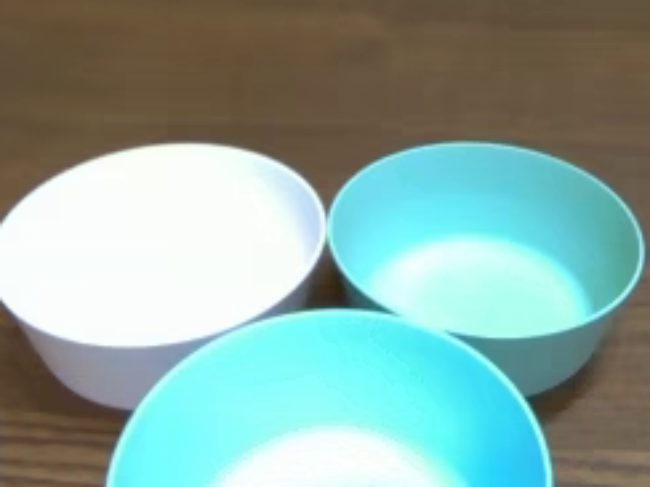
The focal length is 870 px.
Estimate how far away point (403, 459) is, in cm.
28.3
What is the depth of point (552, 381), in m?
0.311
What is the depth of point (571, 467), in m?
0.294
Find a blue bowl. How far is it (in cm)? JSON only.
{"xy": [331, 475], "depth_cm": 27.9}
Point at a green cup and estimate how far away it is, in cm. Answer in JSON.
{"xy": [486, 240], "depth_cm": 38.7}
